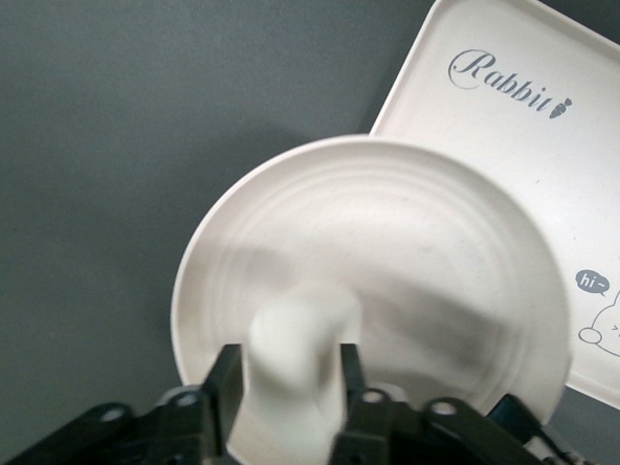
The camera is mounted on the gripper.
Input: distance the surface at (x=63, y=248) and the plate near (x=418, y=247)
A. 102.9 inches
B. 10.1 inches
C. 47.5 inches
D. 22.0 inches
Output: B
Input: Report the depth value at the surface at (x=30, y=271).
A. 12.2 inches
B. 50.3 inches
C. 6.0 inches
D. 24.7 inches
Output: A
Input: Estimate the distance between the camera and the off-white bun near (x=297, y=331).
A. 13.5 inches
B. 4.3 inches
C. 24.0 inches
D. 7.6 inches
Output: D
